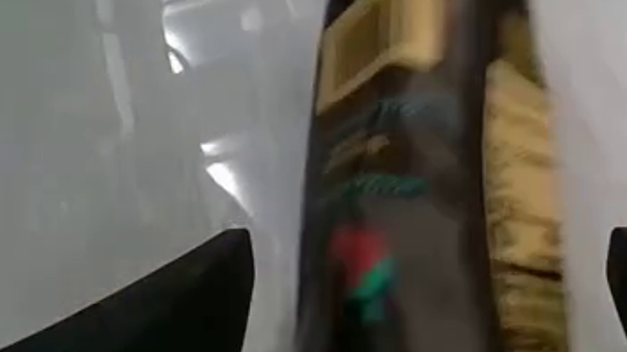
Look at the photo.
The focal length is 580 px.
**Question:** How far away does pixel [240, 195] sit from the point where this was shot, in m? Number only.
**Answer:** 0.152

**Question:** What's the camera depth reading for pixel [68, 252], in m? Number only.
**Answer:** 0.152

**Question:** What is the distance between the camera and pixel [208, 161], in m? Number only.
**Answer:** 0.157

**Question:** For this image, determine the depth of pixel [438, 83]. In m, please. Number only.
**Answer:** 0.091

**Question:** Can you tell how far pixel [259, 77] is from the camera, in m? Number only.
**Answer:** 0.165

